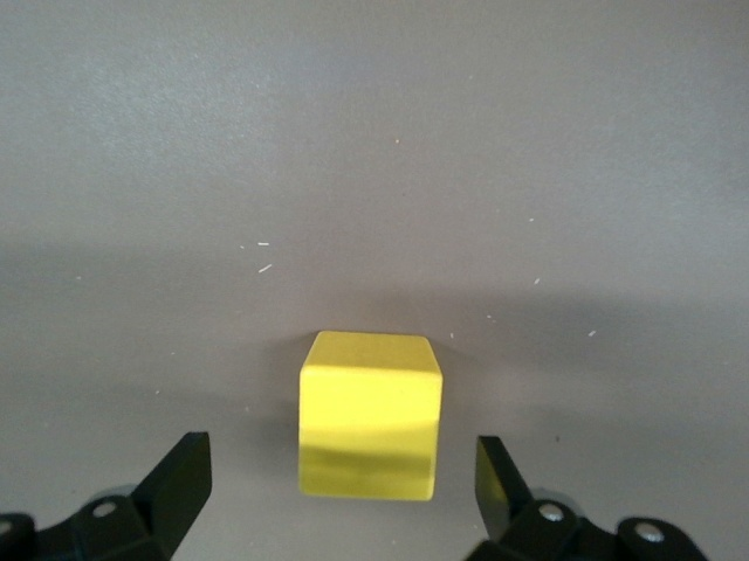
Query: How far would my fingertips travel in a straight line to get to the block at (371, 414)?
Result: 17 millimetres.
